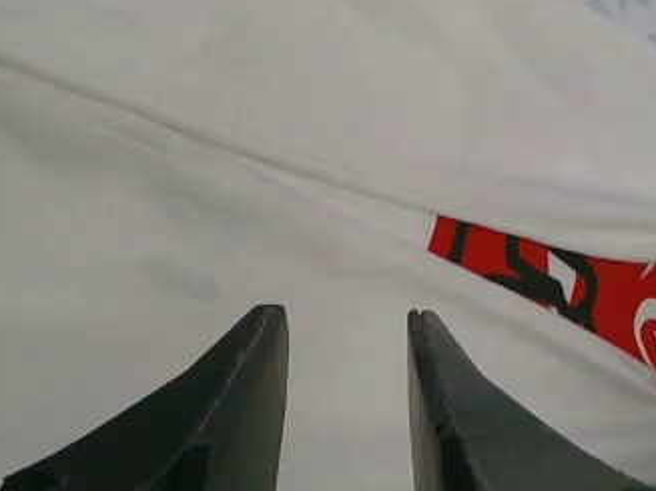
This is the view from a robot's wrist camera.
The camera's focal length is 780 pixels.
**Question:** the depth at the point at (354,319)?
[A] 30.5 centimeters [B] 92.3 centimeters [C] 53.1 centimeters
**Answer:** A

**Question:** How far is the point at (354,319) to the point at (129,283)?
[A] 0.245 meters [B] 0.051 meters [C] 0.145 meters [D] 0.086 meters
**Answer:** D

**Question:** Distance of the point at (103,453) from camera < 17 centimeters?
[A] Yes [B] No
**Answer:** A

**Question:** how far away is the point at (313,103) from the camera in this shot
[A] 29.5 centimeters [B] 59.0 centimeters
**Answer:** A

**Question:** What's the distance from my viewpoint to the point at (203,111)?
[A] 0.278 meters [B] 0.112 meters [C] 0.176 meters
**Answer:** A

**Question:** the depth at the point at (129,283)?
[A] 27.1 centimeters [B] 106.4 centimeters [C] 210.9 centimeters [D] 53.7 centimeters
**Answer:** A

